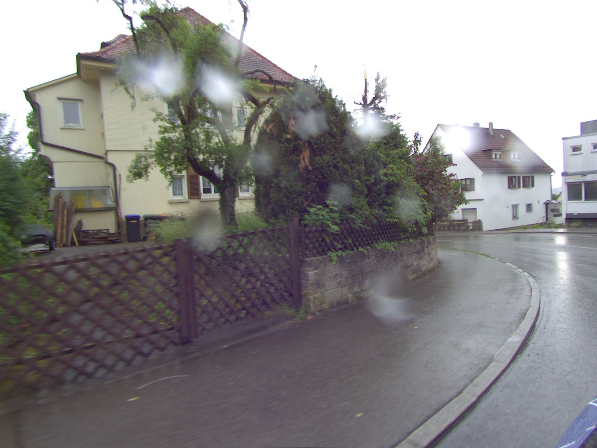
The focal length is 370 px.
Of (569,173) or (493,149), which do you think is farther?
(493,149)

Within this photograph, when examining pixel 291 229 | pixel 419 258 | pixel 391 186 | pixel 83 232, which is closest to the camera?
pixel 291 229

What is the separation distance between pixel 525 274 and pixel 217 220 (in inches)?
330

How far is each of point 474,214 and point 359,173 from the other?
35024 mm

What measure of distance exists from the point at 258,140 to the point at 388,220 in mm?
3526

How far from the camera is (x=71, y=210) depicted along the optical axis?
1421cm

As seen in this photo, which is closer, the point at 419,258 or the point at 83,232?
the point at 419,258

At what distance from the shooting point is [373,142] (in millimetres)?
9036

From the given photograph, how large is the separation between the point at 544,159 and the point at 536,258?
36.3 m

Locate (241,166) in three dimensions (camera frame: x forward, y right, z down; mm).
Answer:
(9449, -1449, -1413)

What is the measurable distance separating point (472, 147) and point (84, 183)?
36.8m

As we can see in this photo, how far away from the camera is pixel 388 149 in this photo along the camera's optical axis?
9.66m

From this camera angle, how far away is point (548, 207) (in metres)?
43.0

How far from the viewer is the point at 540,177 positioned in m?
42.3

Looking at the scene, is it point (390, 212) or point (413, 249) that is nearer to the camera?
point (390, 212)

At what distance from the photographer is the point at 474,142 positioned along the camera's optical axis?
40.6m

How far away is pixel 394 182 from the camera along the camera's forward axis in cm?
919

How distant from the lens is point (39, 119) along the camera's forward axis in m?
14.9

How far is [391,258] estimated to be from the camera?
332 inches

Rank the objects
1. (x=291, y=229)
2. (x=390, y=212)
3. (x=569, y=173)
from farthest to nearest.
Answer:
(x=569, y=173)
(x=390, y=212)
(x=291, y=229)

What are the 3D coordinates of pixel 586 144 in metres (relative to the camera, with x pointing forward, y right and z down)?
(28.71, 22.69, -6.03)

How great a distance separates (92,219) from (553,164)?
48.7 m

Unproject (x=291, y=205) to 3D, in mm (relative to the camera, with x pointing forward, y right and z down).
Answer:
(6814, -120, -335)
